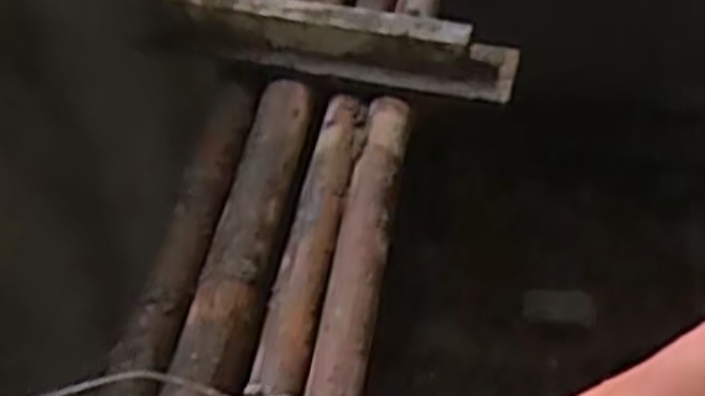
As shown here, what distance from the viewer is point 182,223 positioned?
1.028 metres

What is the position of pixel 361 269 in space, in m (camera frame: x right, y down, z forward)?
(0.009, 0.069, 0.958)

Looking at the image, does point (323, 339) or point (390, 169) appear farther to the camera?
point (390, 169)

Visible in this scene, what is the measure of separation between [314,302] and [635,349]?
186.3 cm

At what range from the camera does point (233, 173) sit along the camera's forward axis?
1078 millimetres

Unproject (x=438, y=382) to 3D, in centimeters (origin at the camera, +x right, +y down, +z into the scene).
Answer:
(22.1, 47.0, 251.9)

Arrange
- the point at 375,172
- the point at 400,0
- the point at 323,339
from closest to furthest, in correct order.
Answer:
the point at 323,339, the point at 375,172, the point at 400,0

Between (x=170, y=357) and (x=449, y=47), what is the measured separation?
17.38 inches

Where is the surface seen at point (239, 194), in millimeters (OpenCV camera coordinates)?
(-121, -4, 1058)

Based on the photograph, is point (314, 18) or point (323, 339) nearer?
point (323, 339)

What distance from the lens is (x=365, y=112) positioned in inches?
43.63

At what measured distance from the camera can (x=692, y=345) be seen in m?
0.378

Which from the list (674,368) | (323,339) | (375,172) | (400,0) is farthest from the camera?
(400,0)

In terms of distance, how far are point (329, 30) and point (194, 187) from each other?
0.234 meters

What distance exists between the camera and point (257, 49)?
1.127 metres

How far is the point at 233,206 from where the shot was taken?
1.041m

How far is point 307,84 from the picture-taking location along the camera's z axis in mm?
1107

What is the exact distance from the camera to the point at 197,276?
0.994 metres

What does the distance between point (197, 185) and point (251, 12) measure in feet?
0.706

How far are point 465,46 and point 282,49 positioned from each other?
210 mm

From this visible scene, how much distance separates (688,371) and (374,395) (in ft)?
6.954

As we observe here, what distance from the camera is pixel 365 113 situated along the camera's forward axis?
1108 millimetres

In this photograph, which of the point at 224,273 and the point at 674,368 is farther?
the point at 224,273
